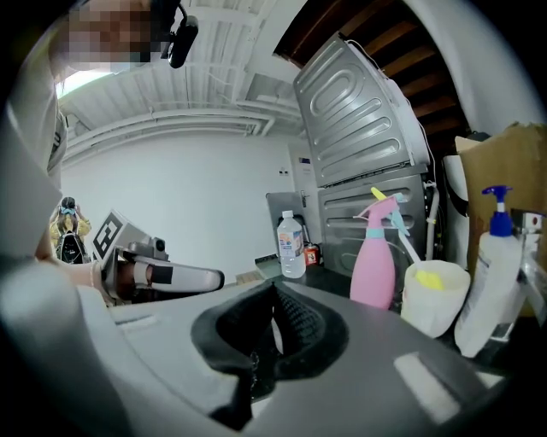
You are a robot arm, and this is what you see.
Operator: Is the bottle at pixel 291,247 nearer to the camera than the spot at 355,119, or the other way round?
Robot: the bottle at pixel 291,247
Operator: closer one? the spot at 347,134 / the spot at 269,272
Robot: the spot at 347,134
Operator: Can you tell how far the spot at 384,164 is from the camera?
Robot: 0.373 metres
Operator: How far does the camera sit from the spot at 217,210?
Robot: 1.808 metres
